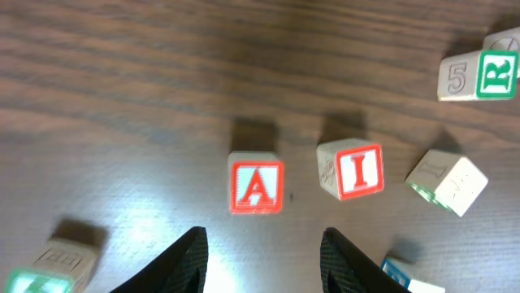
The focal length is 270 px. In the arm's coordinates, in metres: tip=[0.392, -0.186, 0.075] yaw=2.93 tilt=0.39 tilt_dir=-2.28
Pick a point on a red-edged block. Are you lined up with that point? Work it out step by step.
Red-edged block: at (257, 175)
Going straight down, the gripper lands at: (241, 196)
Error right in the picture: about 0.009 m
Error up in the picture: about 0.011 m
Picture right, in the arm's axes = (cos(yaw), sin(yaw)) = (cos(2.93), sin(2.93)) = (-0.978, 0.210)
Picture up, in the arm's axes = (-sin(yaw), cos(yaw)) = (-0.210, -0.978)
Move = error right * picture right + error up * picture up = 0.009 * (-0.978, 0.210) + 0.011 * (-0.210, -0.978) = (-0.011, -0.009) m
Target = tip + move = (0.392, -0.186) + (-0.011, -0.009) = (0.381, -0.195) m
Distance to move = sqrt((-0.011)^2 + (-0.009)^2) = 0.014 m
Lined up (within 0.02 m)? 0.014 < 0.02, so yes
